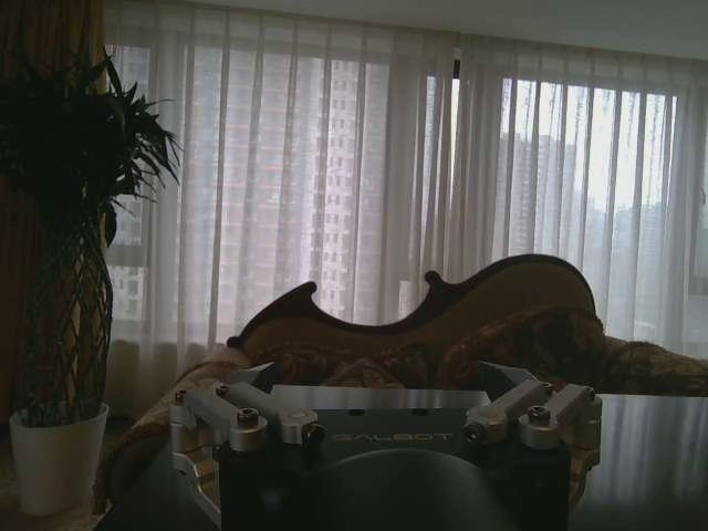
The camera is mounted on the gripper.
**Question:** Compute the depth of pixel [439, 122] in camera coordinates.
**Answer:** About 2.54 m.

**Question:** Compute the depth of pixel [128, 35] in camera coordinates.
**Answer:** About 2.33 m.

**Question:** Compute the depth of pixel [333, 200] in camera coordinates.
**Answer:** About 2.48 m.

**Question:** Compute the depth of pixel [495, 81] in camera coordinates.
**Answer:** About 2.59 m.

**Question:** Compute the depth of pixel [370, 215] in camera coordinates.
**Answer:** About 2.51 m.

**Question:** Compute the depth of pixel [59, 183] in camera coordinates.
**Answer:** About 1.60 m.

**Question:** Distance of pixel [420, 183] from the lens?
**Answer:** About 2.53 m.

